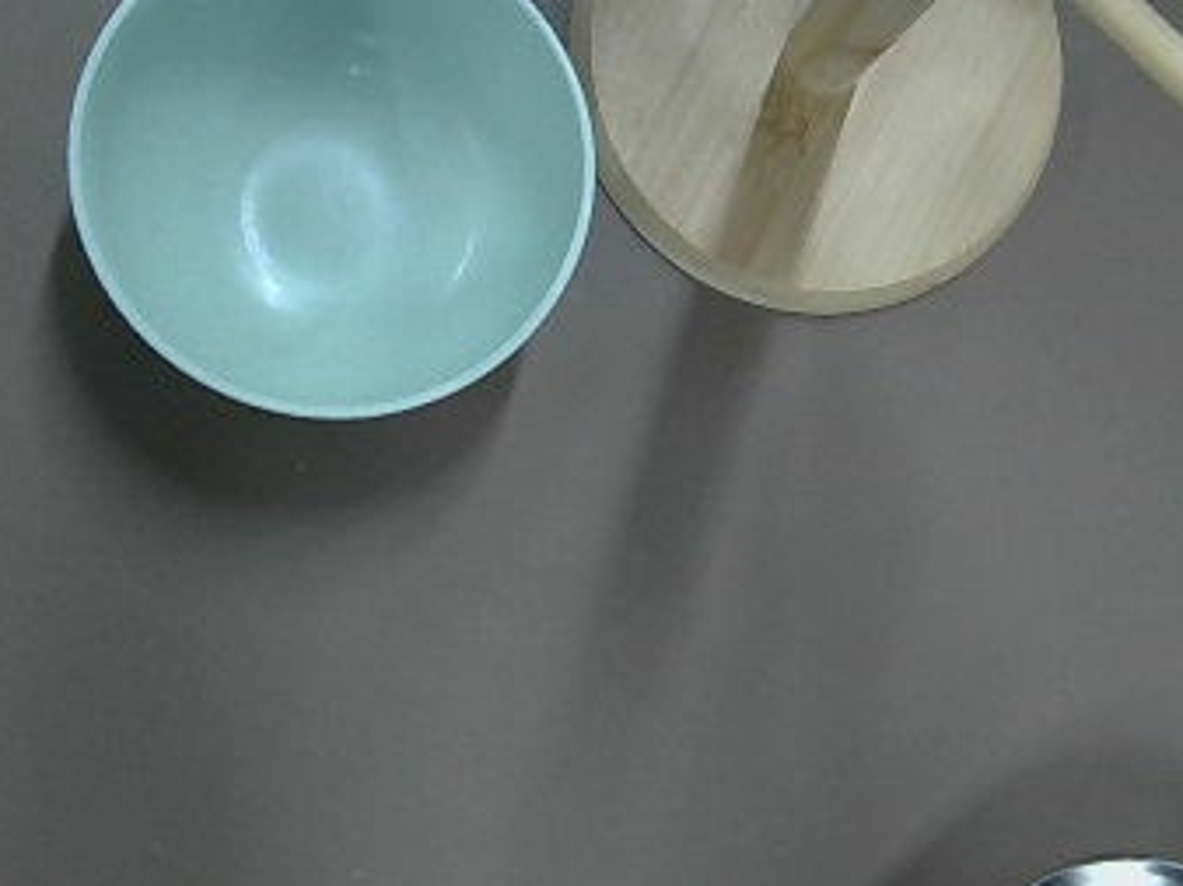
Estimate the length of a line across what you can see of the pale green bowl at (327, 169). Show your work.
Actual size ≈ 13.5 cm
Edge pixels: (64, 164), (593, 164)
Size in pixels = 593 − 64 = 529 px
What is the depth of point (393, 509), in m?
0.464
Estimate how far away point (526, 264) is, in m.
0.434
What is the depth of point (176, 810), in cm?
44.9
